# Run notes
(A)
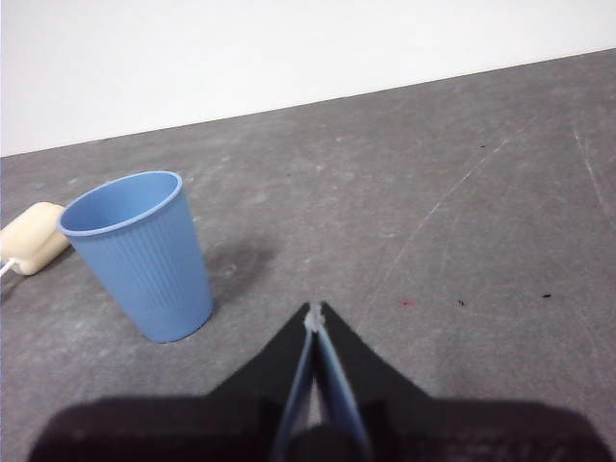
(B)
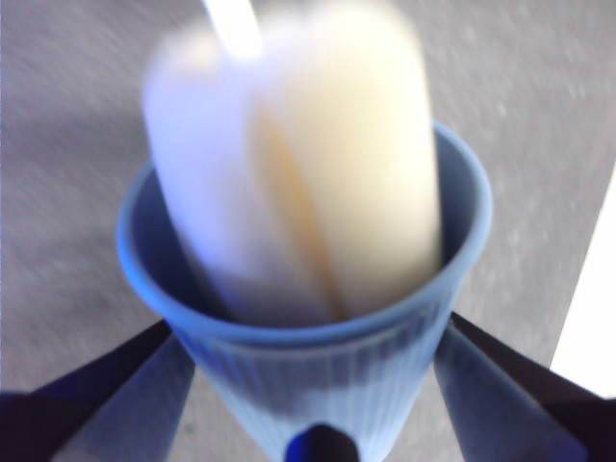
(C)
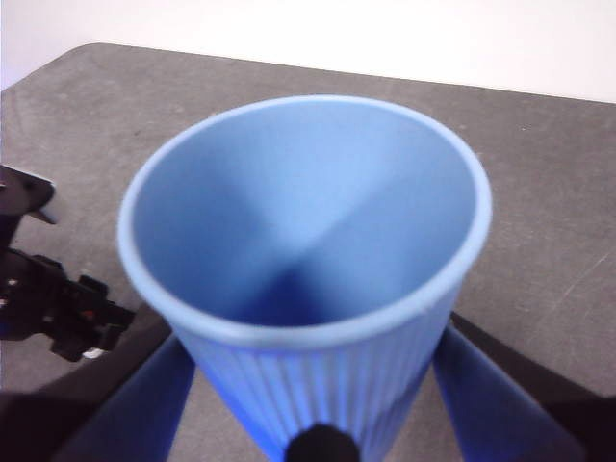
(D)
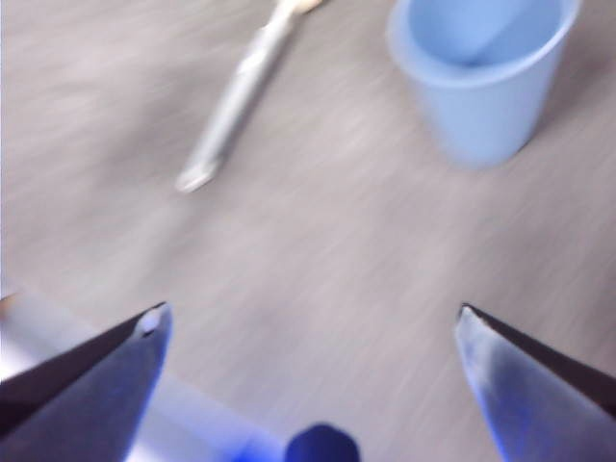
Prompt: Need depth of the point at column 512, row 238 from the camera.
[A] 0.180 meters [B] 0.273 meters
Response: B

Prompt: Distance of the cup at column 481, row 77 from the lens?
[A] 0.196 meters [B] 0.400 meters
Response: A

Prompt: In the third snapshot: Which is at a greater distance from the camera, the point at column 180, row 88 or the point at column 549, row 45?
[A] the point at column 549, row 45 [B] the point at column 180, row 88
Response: B

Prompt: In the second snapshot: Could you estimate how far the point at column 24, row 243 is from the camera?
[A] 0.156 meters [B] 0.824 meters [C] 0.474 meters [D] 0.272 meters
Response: A

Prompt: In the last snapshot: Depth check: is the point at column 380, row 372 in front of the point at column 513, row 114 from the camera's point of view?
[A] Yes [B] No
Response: B

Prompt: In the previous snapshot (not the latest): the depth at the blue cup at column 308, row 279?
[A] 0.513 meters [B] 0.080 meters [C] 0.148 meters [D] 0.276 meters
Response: C

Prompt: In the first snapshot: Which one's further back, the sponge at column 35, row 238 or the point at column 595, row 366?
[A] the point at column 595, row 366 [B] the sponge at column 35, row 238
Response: B

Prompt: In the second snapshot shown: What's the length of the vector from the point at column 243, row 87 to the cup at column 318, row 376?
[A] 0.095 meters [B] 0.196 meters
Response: A

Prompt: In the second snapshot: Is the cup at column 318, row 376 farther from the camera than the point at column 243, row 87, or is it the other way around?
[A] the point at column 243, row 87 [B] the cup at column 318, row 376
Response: A

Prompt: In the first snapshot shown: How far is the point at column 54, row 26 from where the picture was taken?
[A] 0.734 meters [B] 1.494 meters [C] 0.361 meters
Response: A

